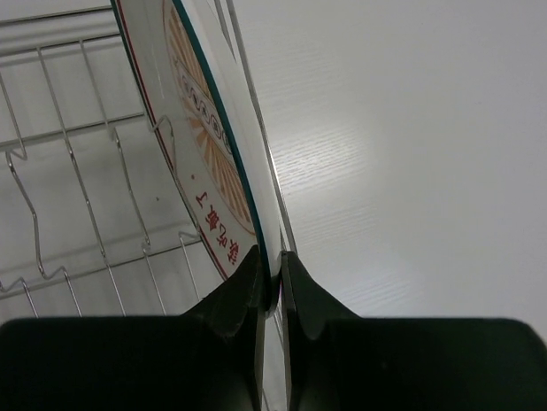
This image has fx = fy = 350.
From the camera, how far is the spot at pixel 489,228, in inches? 14.5 in
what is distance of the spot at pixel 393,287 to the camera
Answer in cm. 34.9 cm
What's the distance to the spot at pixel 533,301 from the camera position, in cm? 38.7 cm
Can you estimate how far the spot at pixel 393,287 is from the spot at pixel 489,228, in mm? 128 mm
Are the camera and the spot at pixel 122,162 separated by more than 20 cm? yes
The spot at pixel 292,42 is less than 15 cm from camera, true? no
